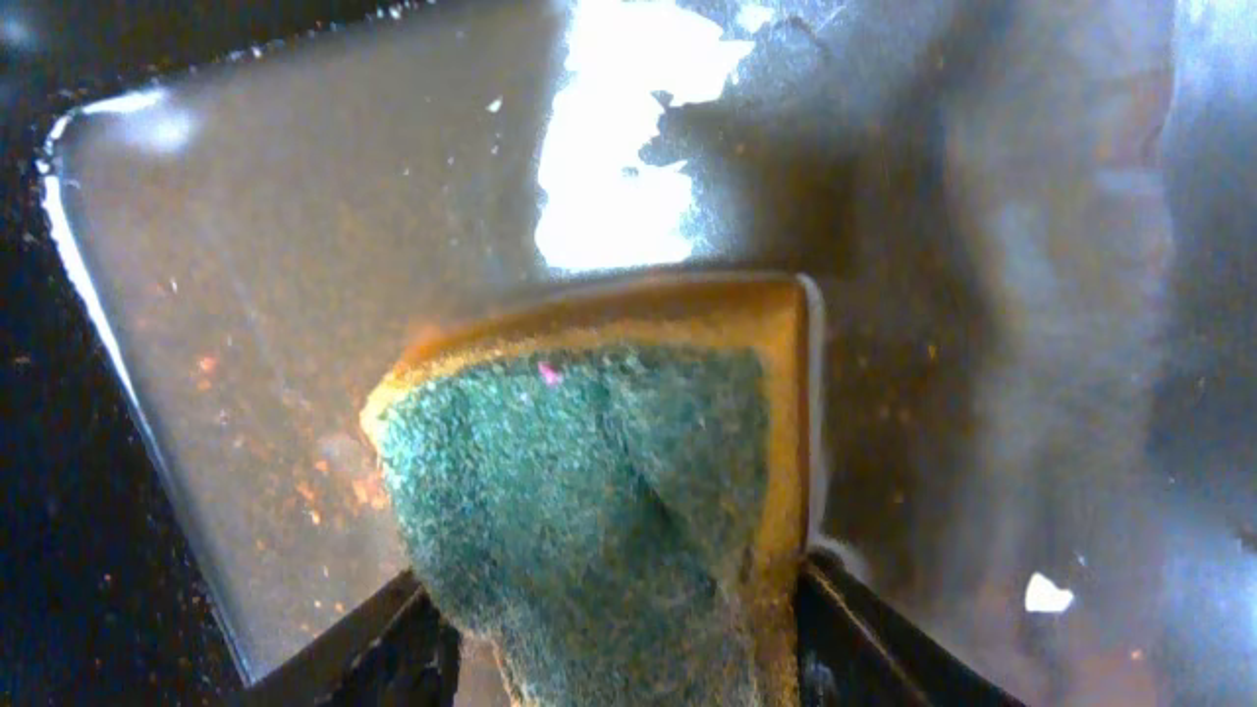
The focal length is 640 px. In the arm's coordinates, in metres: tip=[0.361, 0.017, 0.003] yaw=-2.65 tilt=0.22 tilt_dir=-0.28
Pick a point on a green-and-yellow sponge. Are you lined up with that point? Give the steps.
Green-and-yellow sponge: at (588, 472)
Spot straight below the gripper: (621, 584)
Offset right in the picture ≈ -0.001 m
Offset up in the picture ≈ 0.026 m
Picture right, in the arm's axes = (cos(yaw), sin(yaw)) = (cos(-2.65), sin(-2.65)) = (-0.882, -0.472)
Picture up, in the arm's axes = (-sin(yaw), cos(yaw)) = (0.472, -0.882)
Move = offset right × picture right + offset up × picture up = -0.001 × (-0.882, -0.472) + 0.026 × (0.472, -0.882) = (0.013, -0.022) m
Target = tip + move = (0.361, 0.017) + (0.013, -0.022) = (0.374, -0.005) m
Length of the move = √(0.013² + (-0.022)²) = 0.026 m
Lined up (within 0.02 m)? 0.026 ≥ 0.02, so no
